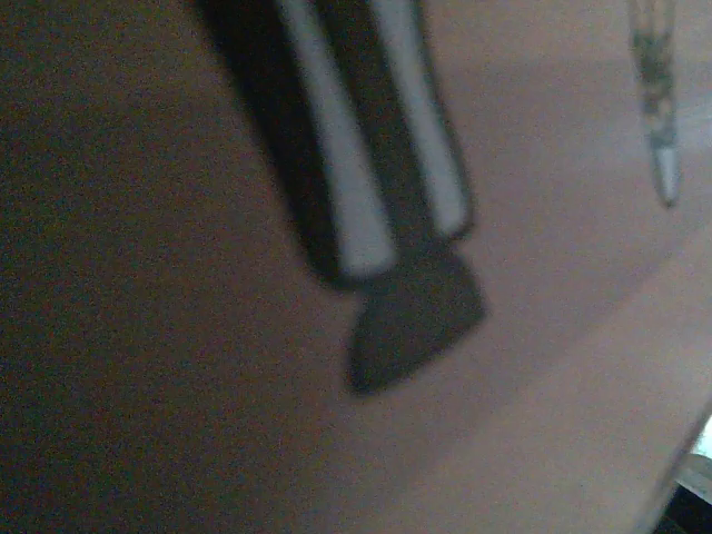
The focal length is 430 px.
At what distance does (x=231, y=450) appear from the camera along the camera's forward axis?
23mm

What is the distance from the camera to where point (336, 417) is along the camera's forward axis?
2.6 centimetres

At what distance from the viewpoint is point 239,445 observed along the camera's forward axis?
0.024 metres

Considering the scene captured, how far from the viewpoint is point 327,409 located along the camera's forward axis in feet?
0.084
